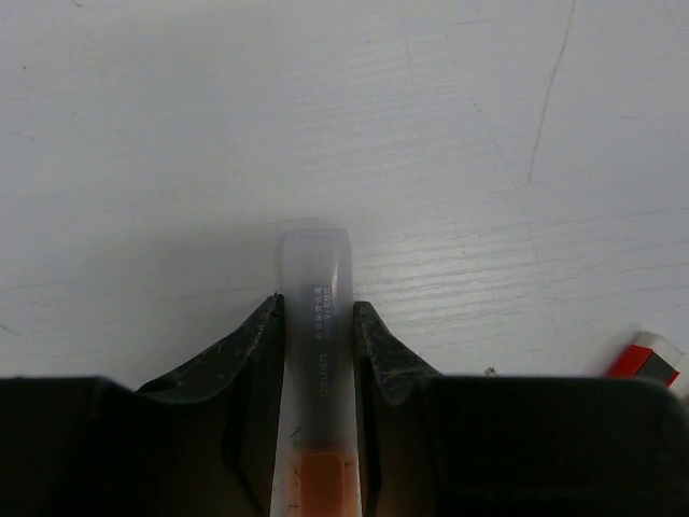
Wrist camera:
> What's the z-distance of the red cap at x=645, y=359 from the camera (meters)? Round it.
Roughly 0.15 m
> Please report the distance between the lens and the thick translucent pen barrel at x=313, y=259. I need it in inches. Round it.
Roughly 6 in
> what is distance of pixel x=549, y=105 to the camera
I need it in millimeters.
Roughly 159 mm
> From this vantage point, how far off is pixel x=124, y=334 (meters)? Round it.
Roughly 0.15 m
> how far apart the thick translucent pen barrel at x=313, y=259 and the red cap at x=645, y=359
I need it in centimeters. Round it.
Roughly 12 cm
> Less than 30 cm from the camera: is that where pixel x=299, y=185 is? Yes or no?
Yes
